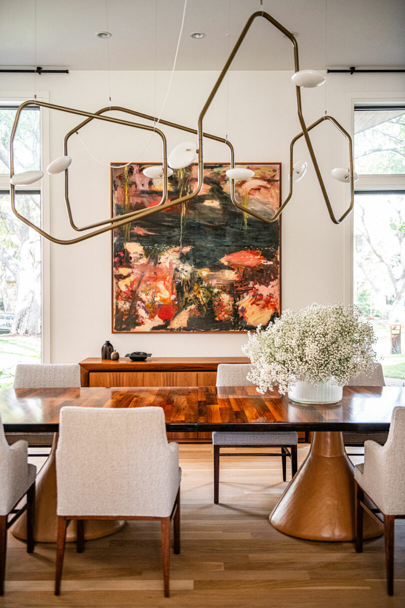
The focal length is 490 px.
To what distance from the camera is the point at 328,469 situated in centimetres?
278

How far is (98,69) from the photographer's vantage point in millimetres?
5074

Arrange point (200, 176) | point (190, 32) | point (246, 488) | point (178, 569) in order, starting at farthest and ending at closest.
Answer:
1. point (190, 32)
2. point (246, 488)
3. point (178, 569)
4. point (200, 176)

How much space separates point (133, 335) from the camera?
512 cm

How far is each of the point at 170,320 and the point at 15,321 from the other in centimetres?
167

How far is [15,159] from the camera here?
507 centimetres

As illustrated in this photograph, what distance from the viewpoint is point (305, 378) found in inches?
105

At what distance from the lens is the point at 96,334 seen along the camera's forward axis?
16.8 feet

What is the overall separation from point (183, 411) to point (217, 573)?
787 millimetres

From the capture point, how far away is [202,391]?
321 centimetres

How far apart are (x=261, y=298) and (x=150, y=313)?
1.16m

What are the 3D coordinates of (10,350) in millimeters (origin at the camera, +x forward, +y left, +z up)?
(5281, 2069, -500)

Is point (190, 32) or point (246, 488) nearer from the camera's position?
point (246, 488)

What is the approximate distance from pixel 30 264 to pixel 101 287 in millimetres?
824

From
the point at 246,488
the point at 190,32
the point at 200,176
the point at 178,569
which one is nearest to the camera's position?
the point at 200,176

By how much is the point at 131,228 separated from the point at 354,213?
238 cm

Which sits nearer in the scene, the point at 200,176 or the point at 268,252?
the point at 200,176

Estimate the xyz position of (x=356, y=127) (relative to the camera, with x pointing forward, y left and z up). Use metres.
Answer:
(5.25, -1.65, 1.89)

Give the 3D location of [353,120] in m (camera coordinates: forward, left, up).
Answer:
(5.14, -1.58, 1.92)

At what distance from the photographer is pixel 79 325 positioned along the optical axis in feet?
16.8

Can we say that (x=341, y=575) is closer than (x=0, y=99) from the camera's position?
Yes

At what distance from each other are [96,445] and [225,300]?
3.14m

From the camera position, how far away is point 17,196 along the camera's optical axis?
5223mm
